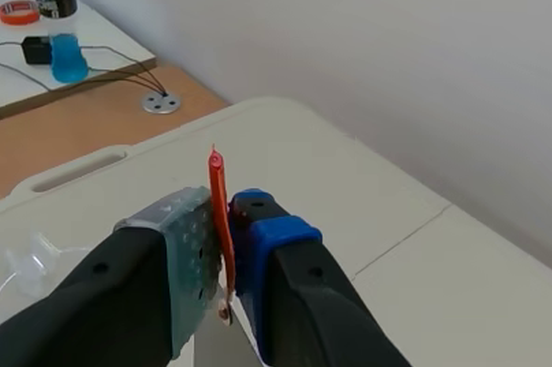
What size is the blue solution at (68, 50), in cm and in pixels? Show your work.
True size ≈ 9.0 cm
Edges: (68, 34), (70, 81)
Size in the image = √((70 − 68)² + (81 − 34)²) = 47 px
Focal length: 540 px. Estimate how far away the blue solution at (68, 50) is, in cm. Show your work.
Distance from the camera = focal length × true size ÷ size in the image = 540 × 9.0 ÷ 47 = 103.4 cm
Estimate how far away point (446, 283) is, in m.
0.475
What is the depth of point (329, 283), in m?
0.089
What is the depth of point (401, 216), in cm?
53.1
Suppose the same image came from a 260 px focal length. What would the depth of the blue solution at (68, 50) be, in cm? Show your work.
Distance from the camera = focal length × true size ÷ size in the image = 260 × 9.0 ÷ 47 = 49.8 cm
